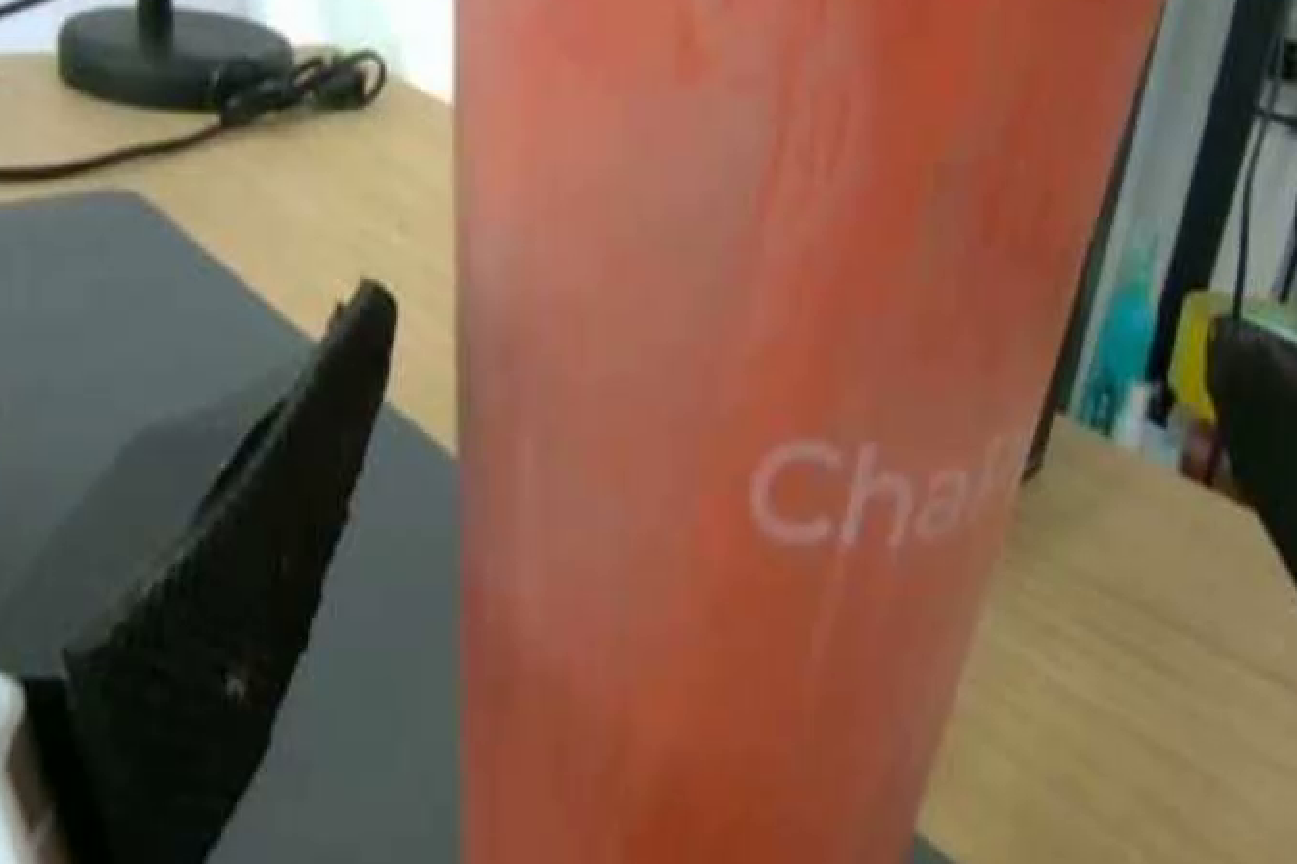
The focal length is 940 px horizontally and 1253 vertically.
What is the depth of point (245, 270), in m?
0.45
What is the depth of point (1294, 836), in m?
0.27
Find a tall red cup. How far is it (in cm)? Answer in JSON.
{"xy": [803, 74], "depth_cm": 7.5}
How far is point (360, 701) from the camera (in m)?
0.25
